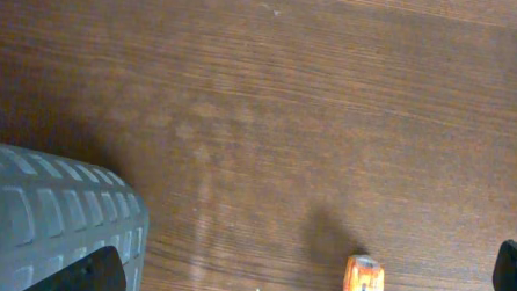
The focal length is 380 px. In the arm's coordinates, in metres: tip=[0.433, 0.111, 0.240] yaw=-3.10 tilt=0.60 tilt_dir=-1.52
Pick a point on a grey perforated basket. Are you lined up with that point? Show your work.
Grey perforated basket: pixel (36, 206)
Where the gripper would land if lowered straight down: (310, 209)
Error right in the image ≈ -0.121 m
Error up in the image ≈ 0.010 m
Image right, in the arm's axes = (cos(yaw), sin(yaw)) = (cos(-3.10), sin(-3.10)) = (-0.999, -0.042)
Image up, in the arm's axes = (-sin(yaw), cos(yaw)) = (0.042, -0.999)
Move = error right * image right + error up * image up = -0.121 * (-0.999, -0.042) + 0.010 * (0.042, -0.999) = (0.121, -0.005) m
Goal = tip + move = (0.433, 0.111) + (0.121, -0.005) = (0.554, 0.106) m
Distance to move = sqrt(0.121^2 + (-0.005)^2) = 0.121 m
Lined up (within 0.02 m)? 0.121 >= 0.02, so no
